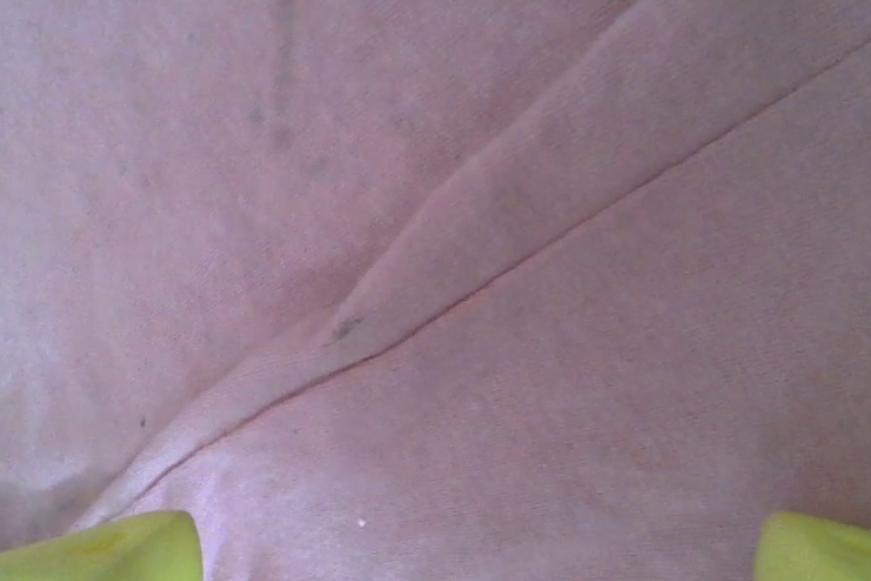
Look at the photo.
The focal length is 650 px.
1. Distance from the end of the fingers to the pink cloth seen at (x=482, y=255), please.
0.044 m
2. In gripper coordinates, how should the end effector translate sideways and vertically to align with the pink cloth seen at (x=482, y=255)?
right by 0.001 m; up by 0.032 m
